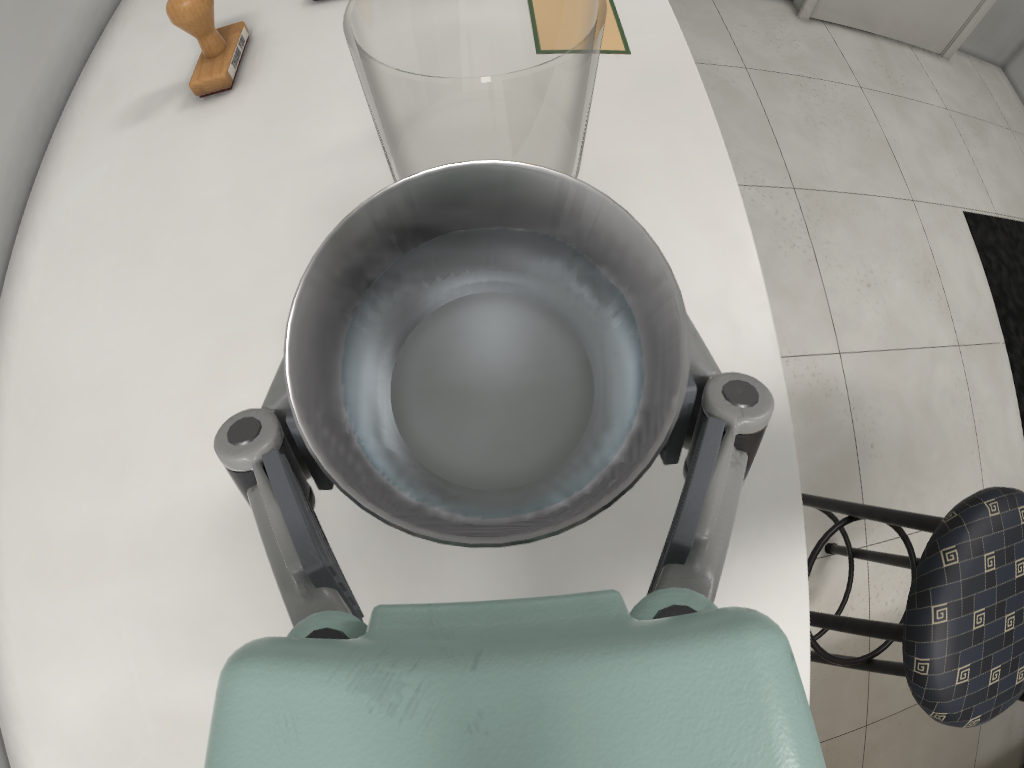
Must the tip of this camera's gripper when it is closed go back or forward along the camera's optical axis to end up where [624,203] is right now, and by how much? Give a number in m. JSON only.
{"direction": "forward", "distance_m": 0.121}

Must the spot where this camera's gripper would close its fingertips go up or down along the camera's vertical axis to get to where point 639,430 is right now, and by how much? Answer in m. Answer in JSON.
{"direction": "down", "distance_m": 0.020}

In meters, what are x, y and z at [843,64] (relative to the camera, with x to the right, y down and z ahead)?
(1.240, -1.195, 1.461)

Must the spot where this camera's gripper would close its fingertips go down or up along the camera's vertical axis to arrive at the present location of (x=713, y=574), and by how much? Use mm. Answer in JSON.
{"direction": "down", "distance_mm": 41}

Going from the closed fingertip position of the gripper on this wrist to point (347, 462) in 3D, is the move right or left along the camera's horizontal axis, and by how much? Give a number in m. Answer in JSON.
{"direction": "left", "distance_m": 0.027}

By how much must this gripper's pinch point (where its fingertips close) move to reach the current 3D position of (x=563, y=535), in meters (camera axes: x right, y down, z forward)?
(0.028, 0.075, 0.083)

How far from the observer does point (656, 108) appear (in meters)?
0.273

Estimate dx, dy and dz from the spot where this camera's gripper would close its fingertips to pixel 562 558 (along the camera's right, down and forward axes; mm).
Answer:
(27, 84, 81)

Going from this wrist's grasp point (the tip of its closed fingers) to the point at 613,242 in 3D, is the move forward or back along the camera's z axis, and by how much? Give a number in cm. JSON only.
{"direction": "back", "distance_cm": 2.2}

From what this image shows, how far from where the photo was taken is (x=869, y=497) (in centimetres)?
110.7

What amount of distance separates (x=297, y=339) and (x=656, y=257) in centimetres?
7.5

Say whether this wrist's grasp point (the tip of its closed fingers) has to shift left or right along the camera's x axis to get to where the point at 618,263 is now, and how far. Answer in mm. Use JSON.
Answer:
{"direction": "right", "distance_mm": 30}

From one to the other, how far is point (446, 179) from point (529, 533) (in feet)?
0.251

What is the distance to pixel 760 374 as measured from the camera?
235 millimetres

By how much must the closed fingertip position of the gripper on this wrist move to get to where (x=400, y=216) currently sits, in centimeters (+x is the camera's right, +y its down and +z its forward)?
(-1.9, -2.8, -2.1)

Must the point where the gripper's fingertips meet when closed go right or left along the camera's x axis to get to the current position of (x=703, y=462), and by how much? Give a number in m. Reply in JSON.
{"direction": "right", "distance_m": 0.039}

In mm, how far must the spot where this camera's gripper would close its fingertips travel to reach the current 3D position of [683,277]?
149

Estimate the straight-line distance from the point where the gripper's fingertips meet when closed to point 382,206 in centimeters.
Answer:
4.5

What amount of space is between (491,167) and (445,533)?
0.250 feet

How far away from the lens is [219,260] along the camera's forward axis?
0.825ft
